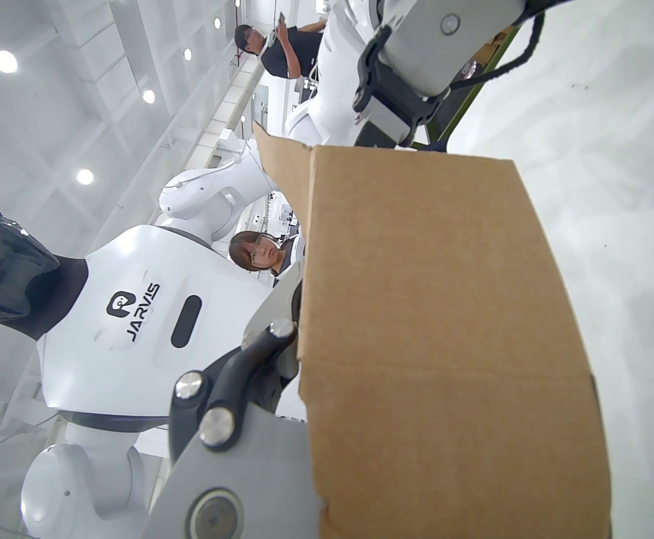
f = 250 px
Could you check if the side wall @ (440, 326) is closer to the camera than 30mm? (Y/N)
N

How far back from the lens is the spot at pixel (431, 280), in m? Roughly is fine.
approx. 0.06m

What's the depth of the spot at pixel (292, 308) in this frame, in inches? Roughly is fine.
approx. 4in

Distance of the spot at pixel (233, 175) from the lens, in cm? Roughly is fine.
approx. 45cm

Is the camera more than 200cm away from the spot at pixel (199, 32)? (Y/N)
Y

